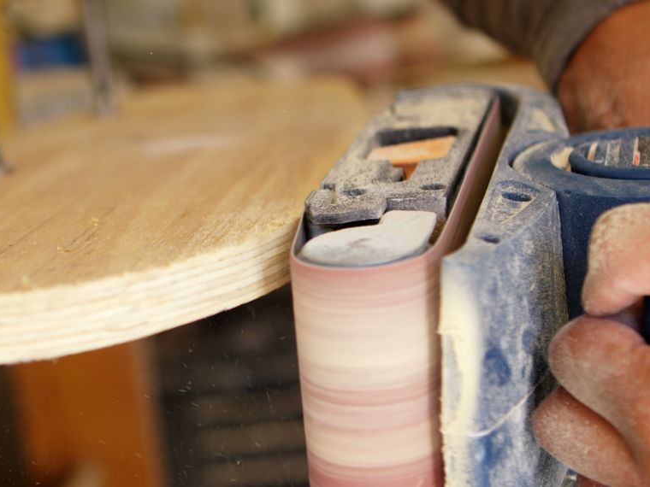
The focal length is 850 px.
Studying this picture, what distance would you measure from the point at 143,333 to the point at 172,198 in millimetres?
181

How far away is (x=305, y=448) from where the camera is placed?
1.50ft

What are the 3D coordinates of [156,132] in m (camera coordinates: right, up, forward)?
(-0.18, 0.12, 0.90)

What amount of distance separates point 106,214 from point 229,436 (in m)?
0.18

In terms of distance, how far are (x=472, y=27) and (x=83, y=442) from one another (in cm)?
69

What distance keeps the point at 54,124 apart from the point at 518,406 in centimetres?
76

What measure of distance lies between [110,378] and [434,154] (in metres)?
0.24

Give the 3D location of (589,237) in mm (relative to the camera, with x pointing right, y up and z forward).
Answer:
(132, 3, 434)

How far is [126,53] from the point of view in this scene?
7.40ft

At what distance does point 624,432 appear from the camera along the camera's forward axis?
39 cm

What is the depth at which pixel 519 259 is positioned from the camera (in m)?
0.40

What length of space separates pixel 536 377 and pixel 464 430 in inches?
2.1

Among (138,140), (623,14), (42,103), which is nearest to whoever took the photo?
(623,14)

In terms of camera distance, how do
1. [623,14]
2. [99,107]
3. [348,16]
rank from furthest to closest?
1. [348,16]
2. [99,107]
3. [623,14]

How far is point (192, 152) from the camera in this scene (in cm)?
77

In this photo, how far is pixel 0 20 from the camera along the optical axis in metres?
1.18

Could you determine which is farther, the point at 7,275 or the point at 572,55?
the point at 572,55

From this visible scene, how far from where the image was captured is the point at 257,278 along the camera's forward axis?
468 mm

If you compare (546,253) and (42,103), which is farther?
(42,103)

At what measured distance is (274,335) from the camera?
19.7 inches

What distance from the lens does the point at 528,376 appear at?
0.41 meters

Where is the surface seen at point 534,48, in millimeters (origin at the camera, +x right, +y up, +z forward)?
(194, 181, 800)

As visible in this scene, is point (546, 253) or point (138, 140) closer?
point (546, 253)
